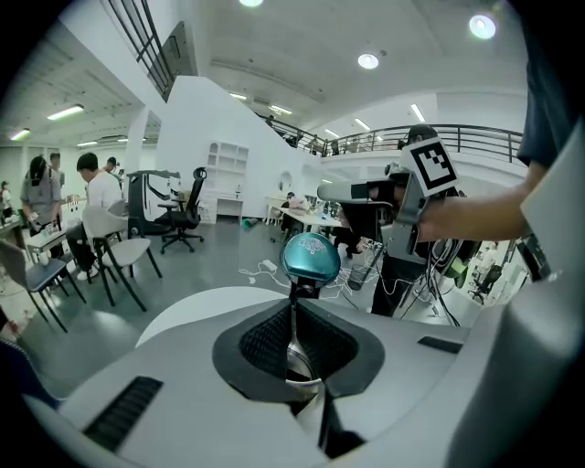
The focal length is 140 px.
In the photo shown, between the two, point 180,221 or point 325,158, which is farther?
point 325,158

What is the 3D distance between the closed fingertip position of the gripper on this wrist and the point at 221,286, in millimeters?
1621

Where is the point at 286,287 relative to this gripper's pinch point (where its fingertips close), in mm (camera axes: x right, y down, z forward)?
(-79, 630, 1515)

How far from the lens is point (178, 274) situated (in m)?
1.338

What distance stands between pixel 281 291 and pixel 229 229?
2139 millimetres

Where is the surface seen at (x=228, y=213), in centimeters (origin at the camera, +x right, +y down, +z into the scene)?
(-180.4, -51.6, 366.7)

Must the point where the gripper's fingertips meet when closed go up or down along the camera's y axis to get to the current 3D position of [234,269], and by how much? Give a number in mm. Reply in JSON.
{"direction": "down", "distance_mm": 453}

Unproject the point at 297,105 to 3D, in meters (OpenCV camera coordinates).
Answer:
(0.278, -6.825, 5.943)

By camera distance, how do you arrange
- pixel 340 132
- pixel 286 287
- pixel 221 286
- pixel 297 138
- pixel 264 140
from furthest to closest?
pixel 340 132 → pixel 297 138 → pixel 264 140 → pixel 286 287 → pixel 221 286

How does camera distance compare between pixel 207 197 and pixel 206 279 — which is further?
pixel 207 197

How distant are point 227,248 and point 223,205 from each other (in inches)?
70.60

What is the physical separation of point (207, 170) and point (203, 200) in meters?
0.801

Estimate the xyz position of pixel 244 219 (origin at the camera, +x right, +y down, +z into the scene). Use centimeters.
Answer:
(-139.3, -34.9, 390.3)

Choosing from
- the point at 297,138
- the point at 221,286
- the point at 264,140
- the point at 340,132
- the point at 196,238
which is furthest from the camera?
the point at 340,132

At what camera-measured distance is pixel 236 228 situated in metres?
3.254

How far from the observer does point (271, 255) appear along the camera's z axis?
236.0 cm

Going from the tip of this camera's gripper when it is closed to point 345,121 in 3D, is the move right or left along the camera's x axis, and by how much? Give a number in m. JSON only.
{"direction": "right", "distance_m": 2.982}

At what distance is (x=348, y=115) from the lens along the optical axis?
5677 millimetres

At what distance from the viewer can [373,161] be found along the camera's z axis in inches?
156.75

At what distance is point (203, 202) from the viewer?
9.162ft

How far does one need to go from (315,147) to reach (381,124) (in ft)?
12.737

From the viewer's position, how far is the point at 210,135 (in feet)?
8.978

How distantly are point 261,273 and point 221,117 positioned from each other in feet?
12.599

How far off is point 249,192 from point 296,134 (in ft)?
13.435

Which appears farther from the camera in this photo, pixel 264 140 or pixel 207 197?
pixel 264 140

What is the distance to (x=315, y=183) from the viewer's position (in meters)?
7.549

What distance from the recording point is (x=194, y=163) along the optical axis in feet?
9.103
